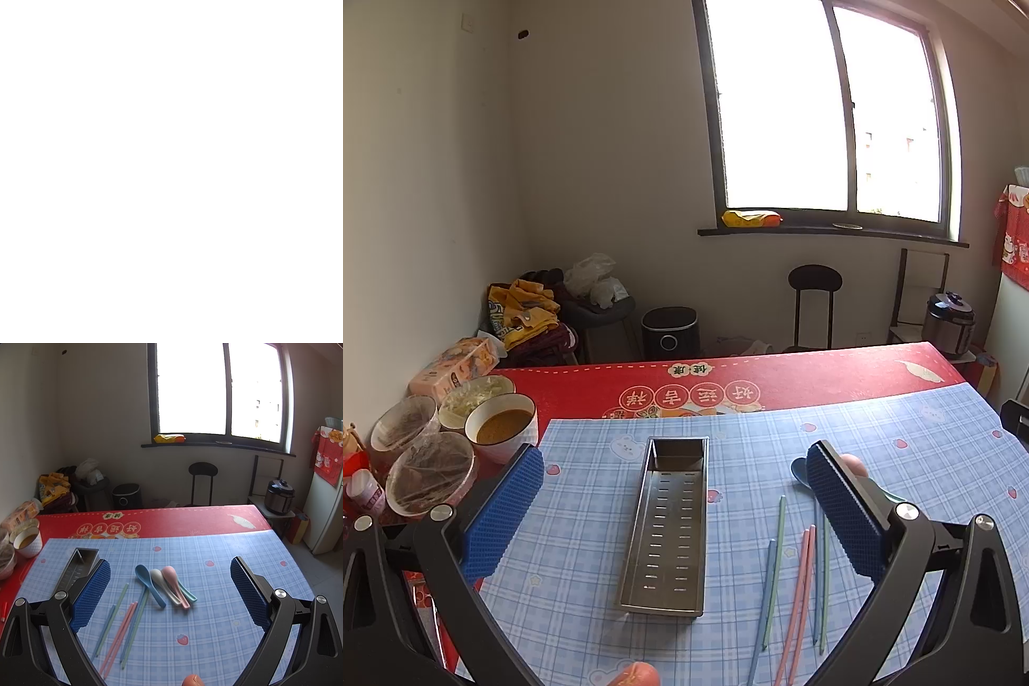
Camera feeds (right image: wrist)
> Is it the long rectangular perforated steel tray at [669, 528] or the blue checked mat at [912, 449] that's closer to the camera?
The long rectangular perforated steel tray.
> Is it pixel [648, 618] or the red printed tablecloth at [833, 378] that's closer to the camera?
Pixel [648, 618].
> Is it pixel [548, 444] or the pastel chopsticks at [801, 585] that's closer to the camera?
The pastel chopsticks at [801, 585].
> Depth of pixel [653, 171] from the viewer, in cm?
Estimated at 120.8cm.
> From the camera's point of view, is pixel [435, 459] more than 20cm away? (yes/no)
Yes
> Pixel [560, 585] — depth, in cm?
30.4cm or so.
